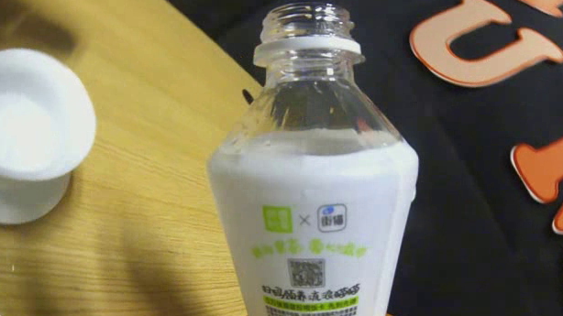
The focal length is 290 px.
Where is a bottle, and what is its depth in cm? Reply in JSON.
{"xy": [312, 165], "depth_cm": 6.7}
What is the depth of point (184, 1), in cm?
61.2
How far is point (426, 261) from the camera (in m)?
0.407
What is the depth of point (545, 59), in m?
0.365
